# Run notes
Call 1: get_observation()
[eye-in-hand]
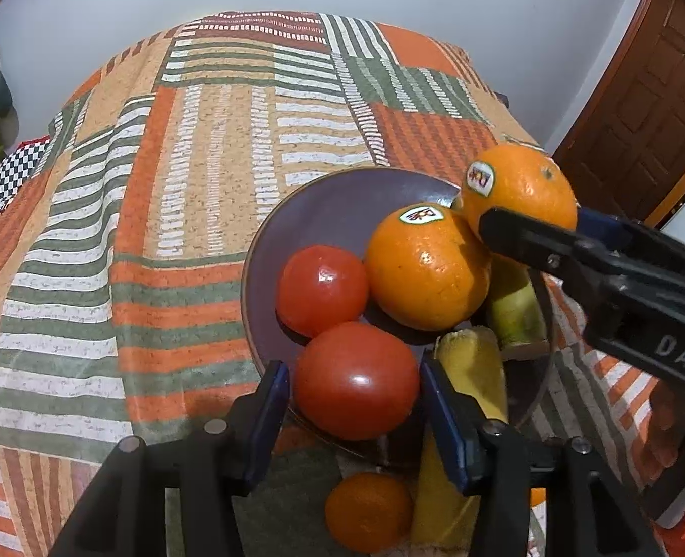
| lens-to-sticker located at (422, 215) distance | 14 centimetres |
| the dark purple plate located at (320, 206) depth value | 19 centimetres |
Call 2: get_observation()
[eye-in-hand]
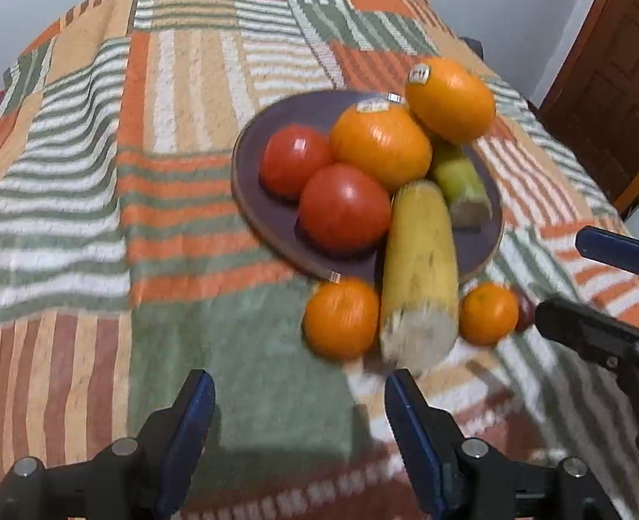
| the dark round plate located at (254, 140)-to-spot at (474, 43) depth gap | 95 centimetres |
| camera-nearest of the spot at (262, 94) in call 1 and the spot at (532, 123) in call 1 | the spot at (262, 94) in call 1 |
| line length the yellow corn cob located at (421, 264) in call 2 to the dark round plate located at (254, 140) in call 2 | 15 centimetres |
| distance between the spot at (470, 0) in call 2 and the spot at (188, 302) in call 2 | 175 centimetres |
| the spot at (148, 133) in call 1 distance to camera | 19 centimetres |
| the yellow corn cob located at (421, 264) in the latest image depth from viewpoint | 16 centimetres |
